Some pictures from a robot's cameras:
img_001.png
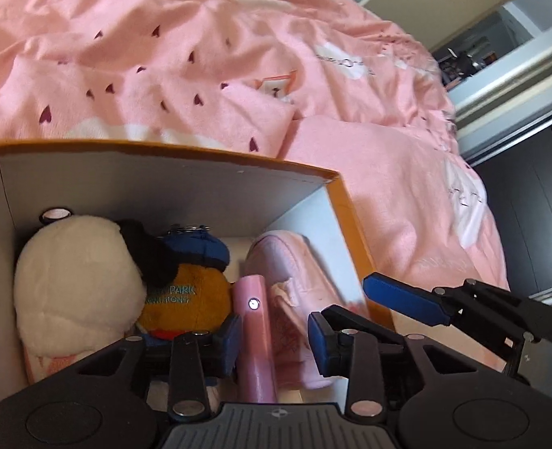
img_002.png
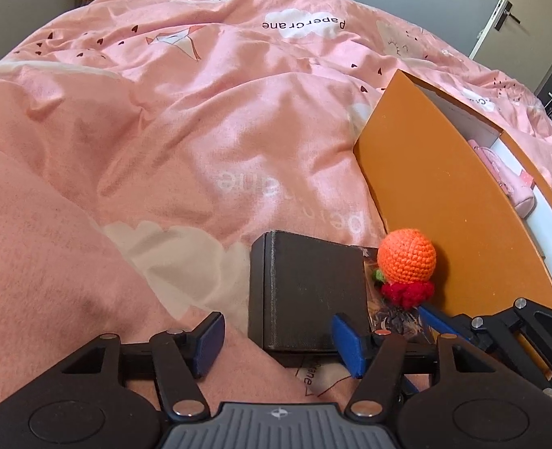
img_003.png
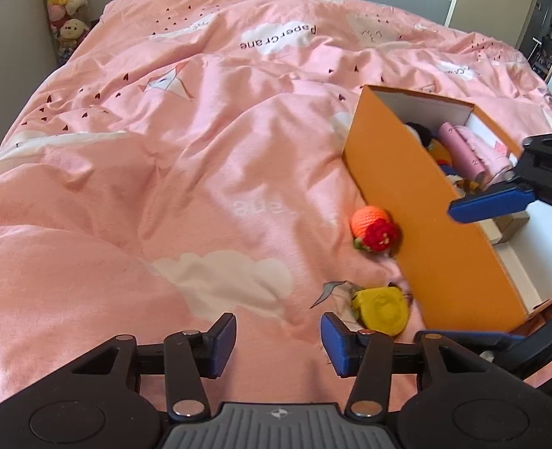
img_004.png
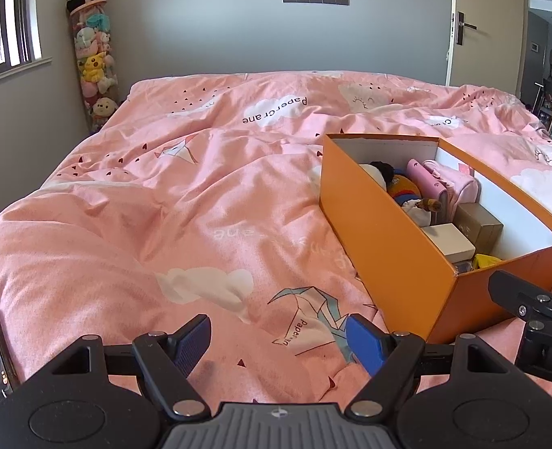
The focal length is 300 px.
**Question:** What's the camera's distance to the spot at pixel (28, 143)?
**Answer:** roughly 116.8 cm

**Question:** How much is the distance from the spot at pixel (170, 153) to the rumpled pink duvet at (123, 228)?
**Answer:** roughly 25.9 cm

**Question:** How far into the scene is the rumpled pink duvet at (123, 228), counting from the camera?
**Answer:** roughly 33.3 cm

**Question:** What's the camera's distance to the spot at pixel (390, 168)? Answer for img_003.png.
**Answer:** roughly 28.7 cm

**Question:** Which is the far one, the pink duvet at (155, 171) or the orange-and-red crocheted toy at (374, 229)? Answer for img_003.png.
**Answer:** the pink duvet

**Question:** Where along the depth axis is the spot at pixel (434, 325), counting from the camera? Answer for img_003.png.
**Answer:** roughly 23.6 cm

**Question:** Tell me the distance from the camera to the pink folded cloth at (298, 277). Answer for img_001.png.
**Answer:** roughly 19.5 cm

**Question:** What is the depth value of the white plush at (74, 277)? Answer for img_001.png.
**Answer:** roughly 11.7 cm

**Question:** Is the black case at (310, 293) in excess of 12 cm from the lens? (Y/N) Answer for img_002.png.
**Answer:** Y

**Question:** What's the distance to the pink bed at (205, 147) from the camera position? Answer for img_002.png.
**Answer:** roughly 24.1 cm

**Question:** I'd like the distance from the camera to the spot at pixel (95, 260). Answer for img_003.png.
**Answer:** roughly 15.9 cm

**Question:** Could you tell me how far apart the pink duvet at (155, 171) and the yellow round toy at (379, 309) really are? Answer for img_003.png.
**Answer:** roughly 27.9 cm

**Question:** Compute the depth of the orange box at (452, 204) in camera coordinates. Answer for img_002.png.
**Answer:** roughly 19.1 cm

